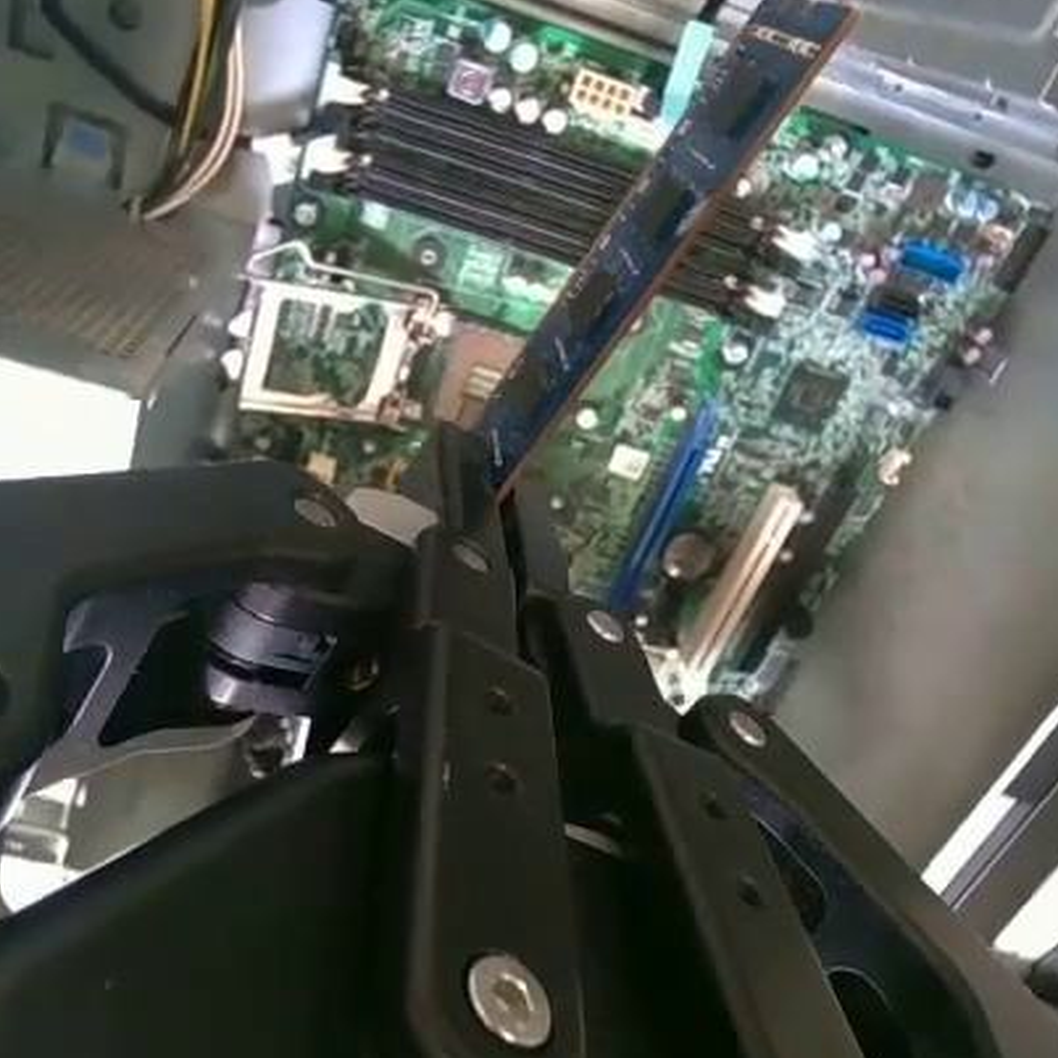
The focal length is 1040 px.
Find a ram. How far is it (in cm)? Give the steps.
Position in the image: (667, 211)
Edges: (489, 454), (814, 3)
Span in pixels = sqrt((814 - 489)^2 + (454 - 3)^2) = 556 px
Physical span ≈ 7.2 cm
Depth = focal length * physical span / span in pixels = 1040 * 7.2 / 556 = 13.5 cm
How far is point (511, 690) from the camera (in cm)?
9.4
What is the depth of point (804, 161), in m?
0.329
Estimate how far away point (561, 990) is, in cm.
6.6
